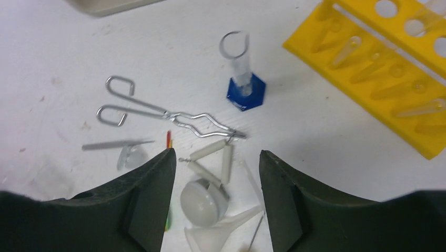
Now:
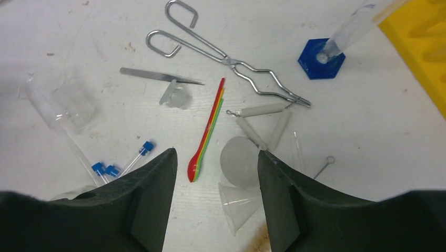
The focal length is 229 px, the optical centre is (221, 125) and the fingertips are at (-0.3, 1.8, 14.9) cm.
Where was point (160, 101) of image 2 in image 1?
[117, 167]
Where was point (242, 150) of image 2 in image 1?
[192, 195]
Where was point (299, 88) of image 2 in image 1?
[234, 122]
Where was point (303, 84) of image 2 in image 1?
[237, 117]
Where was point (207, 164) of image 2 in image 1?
[173, 211]
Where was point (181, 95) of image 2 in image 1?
[136, 156]
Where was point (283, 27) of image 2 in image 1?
[206, 73]
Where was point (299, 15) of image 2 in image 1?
[217, 59]
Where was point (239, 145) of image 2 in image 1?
[191, 189]
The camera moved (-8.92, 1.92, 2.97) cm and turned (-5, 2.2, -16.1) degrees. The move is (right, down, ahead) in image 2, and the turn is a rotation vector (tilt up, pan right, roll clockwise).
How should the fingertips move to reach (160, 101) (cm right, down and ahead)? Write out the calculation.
In image 1: (117, 167)
Lens distortion: small
Corrected for the turn = (117, 167) rotated by (5, -2.2, 16.1) degrees = (102, 116)
Shift in x = 102 - 160 = -58 px
Pixels from centre = 102 - 221 = -119 px
Depth = (focal length · move right - pixels from centre · move ahead) / shift = (229 · (-8.92) - (-119) · 2.97) / (-58) = (-2042.68 - (-353.43)) / (-58) = -1689.25 / (-58) = 29.1 cm
Right of the camera = (x - centre x) · depth / focal length = (160 - 221) · 29.1 / 229 = -7.8 cm
Down from the camera = (y - centre y) · depth / focal length = (101 - 125) · 29.1 / 229 = -3.0 cm
From the fingertips = (right, down, depth) - fingertips = (-7.8, -3.0, 29.1) - (-0.3, 1.8, 14.9) = (-7.5, -4.8, 14.2) cm
Is that point where the fingertips would close? no
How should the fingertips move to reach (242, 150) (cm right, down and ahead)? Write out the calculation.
In image 1: (192, 195)
Lens distortion: small
Corrected for the turn = (192, 195) rotated by (5, -2.2, 16.1) degrees = (169, 163)
Shift in x = 169 - 242 = -73 px
Pixels from centre = 169 - 221 = -52 px
Depth = (focal length · move right - pixels from centre · move ahead) / shift = (229 · (-8.92) - (-52) · 2.97) / (-73) = (-2042.68 - (-154.44)) / (-73) = -1888.24 / (-73) = 25.9 cm
Right of the camera = (x - centre x) · depth / focal length = (242 - 221) · 25.9 / 229 = 2.4 cm
Down from the camera = (y - centre y) · depth / focal length = (150 - 125) · 25.9 / 229 = 2.8 cm
From the fingertips = (right, down, depth) - fingertips = (2.4, 2.8, 25.9) - (-0.3, 1.8, 14.9) = (2.7, 1.0, 11.0) cm
Is that point where the fingertips would close? no
